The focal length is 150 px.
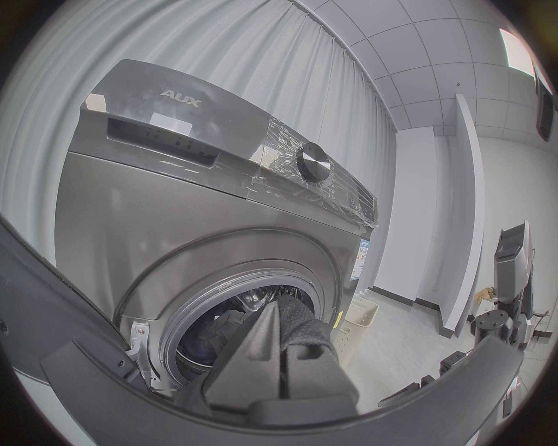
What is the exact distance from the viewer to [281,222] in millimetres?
205

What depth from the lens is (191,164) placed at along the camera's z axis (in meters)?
0.134

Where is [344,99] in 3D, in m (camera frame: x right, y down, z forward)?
(0.615, -1.162, 1.100)

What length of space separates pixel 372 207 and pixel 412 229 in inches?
87.36

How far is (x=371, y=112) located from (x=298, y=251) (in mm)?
2176

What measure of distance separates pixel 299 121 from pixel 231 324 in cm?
107.9

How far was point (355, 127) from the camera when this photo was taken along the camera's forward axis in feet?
3.992

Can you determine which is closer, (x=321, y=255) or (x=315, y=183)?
(x=315, y=183)

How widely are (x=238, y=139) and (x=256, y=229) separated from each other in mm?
110

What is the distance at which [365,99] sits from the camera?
134.3 centimetres

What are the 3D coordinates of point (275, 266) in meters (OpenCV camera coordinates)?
(-0.006, 0.068, 0.227)

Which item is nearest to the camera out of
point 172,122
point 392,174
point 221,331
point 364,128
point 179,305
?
point 172,122

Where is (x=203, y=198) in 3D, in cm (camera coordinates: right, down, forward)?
(-7.9, -2.5, 14.7)

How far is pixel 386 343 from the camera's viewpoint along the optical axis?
0.819 metres

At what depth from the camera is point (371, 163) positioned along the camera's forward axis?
145.9cm

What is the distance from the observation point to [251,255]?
0.201 metres

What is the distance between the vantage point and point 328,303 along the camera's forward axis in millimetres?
331

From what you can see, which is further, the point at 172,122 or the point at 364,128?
the point at 364,128

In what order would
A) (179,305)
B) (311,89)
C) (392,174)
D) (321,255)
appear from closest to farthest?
(179,305) < (321,255) < (311,89) < (392,174)

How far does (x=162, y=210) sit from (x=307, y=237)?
0.204 metres

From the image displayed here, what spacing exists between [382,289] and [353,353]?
1840 mm

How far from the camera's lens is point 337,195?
256 mm

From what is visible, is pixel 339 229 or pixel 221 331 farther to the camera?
pixel 221 331
